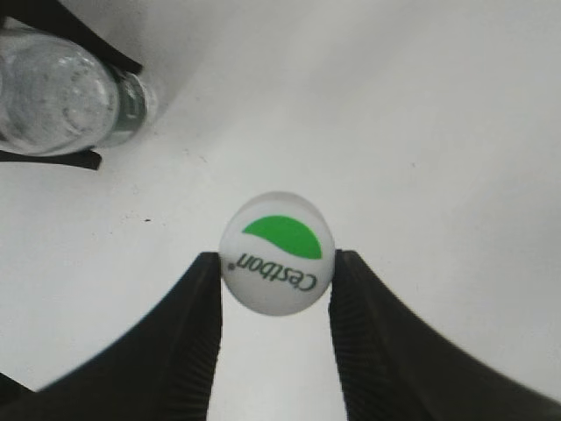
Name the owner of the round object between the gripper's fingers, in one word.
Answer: Unknown
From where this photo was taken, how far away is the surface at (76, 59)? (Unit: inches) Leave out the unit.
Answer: 8.1
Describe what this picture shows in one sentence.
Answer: Two dark gripper fingers reach toward a round white cap with a green leaf-like shape and the word "Cestbon" on it, above a pale surface, with a clear, shiny object between dark pieces in the upper left corner.
